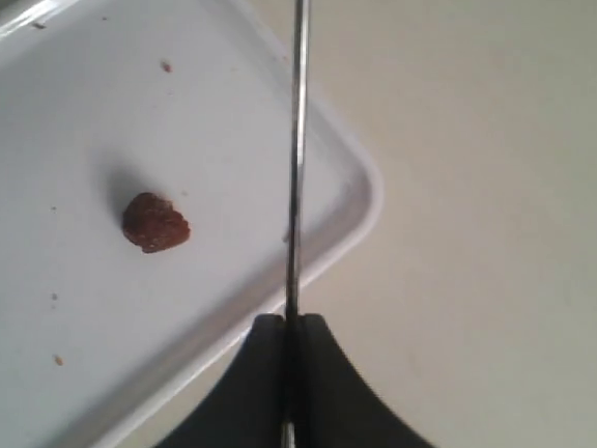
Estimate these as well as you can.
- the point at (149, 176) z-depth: 24.8 cm.
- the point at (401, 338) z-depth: 25.2 cm.
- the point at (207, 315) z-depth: 24.2 cm.
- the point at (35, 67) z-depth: 25.0 cm.
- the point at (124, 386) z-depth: 23.5 cm.
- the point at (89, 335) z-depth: 23.6 cm.
